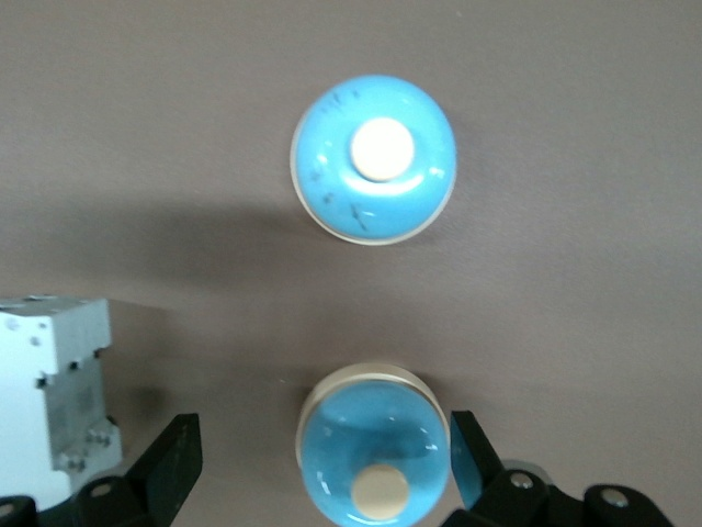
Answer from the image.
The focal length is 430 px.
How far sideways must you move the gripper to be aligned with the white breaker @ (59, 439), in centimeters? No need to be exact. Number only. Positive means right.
-10
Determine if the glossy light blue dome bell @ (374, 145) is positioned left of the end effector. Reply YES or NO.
NO
